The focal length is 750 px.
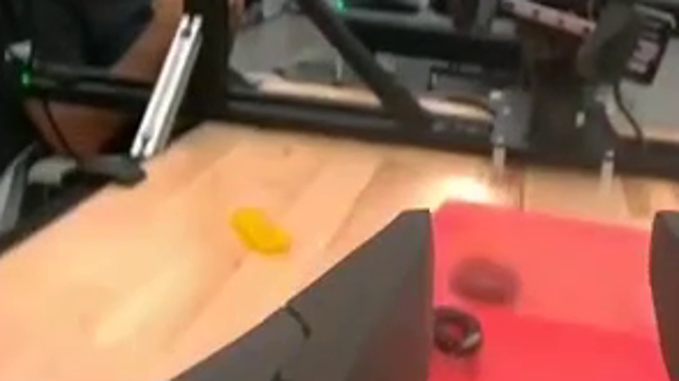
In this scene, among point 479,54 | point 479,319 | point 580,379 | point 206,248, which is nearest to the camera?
point 580,379

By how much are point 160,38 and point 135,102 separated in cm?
11.3

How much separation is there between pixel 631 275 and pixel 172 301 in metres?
0.282

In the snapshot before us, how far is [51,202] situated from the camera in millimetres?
626

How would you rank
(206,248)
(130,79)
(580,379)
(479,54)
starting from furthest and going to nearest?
(479,54)
(130,79)
(206,248)
(580,379)

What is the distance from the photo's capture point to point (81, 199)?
0.629m

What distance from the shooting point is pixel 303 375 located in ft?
0.212

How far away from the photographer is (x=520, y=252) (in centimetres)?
46.1

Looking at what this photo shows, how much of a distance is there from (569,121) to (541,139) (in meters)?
0.035

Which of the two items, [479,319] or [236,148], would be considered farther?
[236,148]

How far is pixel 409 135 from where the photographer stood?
2.522 feet

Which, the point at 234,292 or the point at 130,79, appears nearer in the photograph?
the point at 234,292

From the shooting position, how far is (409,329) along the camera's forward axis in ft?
0.281

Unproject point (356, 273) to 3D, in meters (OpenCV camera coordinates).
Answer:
(0.002, 0.009, 0.085)

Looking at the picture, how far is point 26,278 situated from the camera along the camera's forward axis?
1.700 ft

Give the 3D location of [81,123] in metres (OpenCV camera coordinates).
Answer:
(-0.268, -0.074, 0.854)

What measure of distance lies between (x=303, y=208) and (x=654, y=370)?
303mm

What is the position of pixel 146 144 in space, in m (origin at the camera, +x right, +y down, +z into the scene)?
(-0.170, -0.044, 0.720)

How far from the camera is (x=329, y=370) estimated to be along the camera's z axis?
6.5 cm

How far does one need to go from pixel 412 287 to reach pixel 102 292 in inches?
17.63

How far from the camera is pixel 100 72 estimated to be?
85.7 centimetres

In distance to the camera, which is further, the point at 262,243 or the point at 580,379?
the point at 262,243

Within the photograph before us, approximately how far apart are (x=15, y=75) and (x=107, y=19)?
0.120 meters
